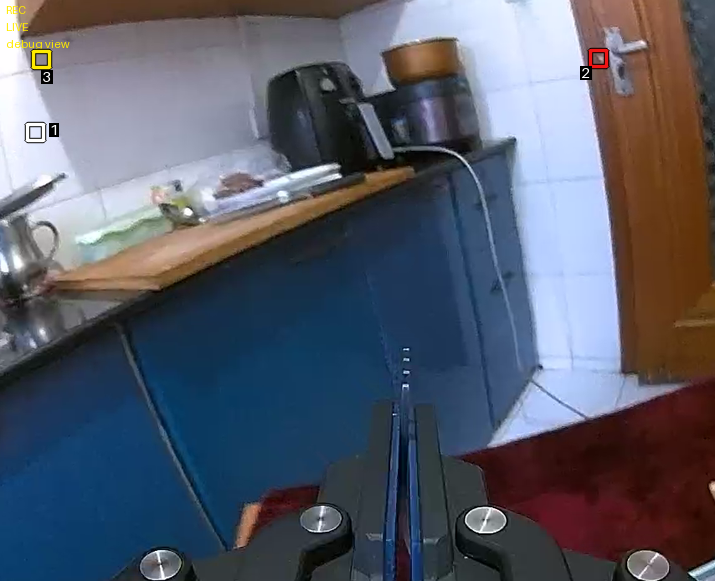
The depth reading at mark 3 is 88.1 cm.
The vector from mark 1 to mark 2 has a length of 135.8 cm.
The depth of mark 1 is 89.2 cm.
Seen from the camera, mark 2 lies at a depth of 115.1 cm.
